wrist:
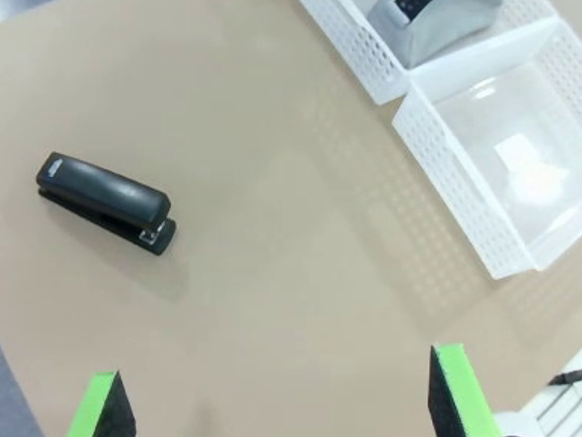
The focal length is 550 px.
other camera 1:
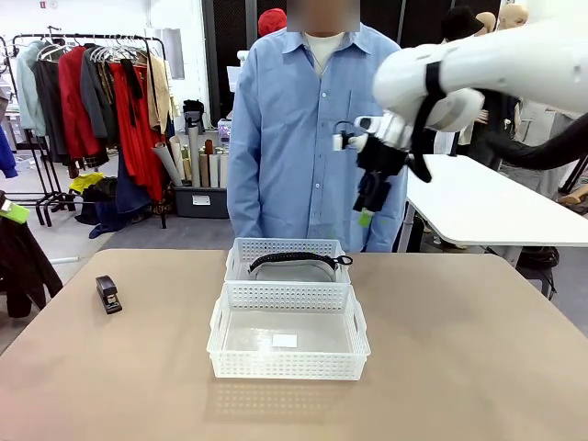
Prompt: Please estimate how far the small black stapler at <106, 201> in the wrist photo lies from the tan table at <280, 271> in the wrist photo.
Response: about 16.0 centimeters

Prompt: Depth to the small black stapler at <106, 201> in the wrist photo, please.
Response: about 39.4 centimeters

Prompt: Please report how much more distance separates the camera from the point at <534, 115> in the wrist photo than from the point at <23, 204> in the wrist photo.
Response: about 19.5 centimeters

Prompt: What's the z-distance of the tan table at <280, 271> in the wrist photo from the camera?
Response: about 47.0 centimeters

